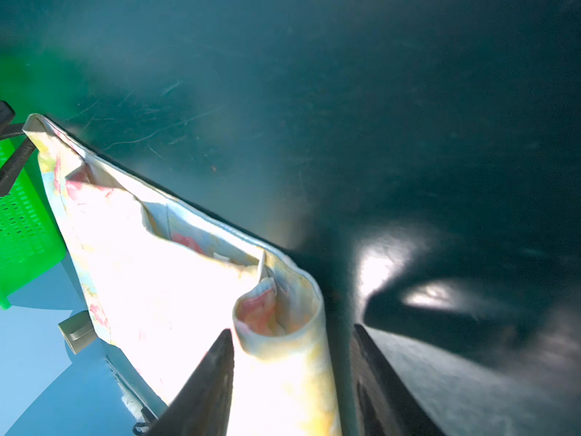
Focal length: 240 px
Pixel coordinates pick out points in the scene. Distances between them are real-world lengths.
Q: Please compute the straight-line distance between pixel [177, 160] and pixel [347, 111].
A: About 10.1 cm apart.
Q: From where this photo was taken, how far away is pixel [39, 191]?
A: That's 38.7 cm.
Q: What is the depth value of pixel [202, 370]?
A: 7.4 cm from the camera.
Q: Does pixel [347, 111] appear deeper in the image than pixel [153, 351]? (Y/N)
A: N
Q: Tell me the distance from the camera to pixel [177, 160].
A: Close to 13.4 cm.
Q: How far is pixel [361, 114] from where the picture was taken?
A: Roughly 7.1 cm from the viewpoint.
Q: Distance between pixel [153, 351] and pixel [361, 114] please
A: ~29.0 cm
